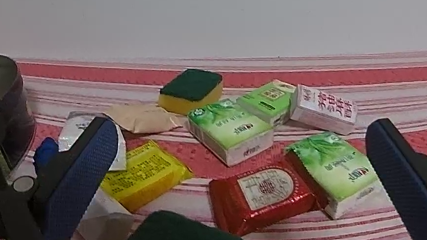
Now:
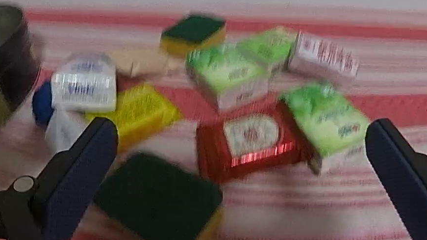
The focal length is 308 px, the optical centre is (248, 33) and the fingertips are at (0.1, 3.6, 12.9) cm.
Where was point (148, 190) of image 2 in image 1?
out of view
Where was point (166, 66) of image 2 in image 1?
[168, 123]
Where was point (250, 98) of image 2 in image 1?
[257, 151]
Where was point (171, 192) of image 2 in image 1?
out of view
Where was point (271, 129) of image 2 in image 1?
[286, 180]
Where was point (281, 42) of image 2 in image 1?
[280, 93]
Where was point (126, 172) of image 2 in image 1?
[149, 232]
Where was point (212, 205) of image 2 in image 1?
out of view
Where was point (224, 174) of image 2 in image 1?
[244, 226]
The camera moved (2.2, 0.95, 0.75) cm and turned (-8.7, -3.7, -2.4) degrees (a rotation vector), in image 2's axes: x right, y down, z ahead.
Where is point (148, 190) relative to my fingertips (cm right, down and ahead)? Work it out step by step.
Match in image 1: out of view, so can't triangulate
Depth ≈ 16.2 cm
Right of the camera ≈ -6.0 cm
Down from the camera ≈ 9.5 cm
From the fingertips = (right, down, depth) - fingertips = (-6.0, 9.5, 16.2) - (0.1, 3.6, 12.9) = (-6.1, 5.9, 3.3) cm
If I closed now, would that point be between the fingertips? no
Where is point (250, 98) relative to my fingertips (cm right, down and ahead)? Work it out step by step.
Match in image 1: (257, 151)
Lens distortion: small
Corrected for the turn = (257, 151) rotated by (8.7, 3.7, 2.4) degrees = (272, 101)
Parallax in x = 272 - 250 = 22 px
Pixels from centre = 272 - 248 = 24 px
Depth = (focal length * move right - pixels from centre * move ahead) / parallax = (308 * 2.2 - 24 * 0.75) / 22 = (677.6 - 18) / 22 = 659.6 / 22 = 30.0 cm
Right of the camera = (x - centre x) * depth / focal length = (250 - 248) * 30.0 / 308 = 0.2 cm
Down from the camera = (y - centre y) * depth / focal length = (98 - 33) * 30.0 / 308 = 6.3 cm
From the fingertips = (right, down, depth) - fingertips = (0.2, 6.3, 30.0) - (0.1, 3.6, 12.9) = (0.1, 2.7, 17.1) cm
If I closed now, would that point be between the fingertips? no
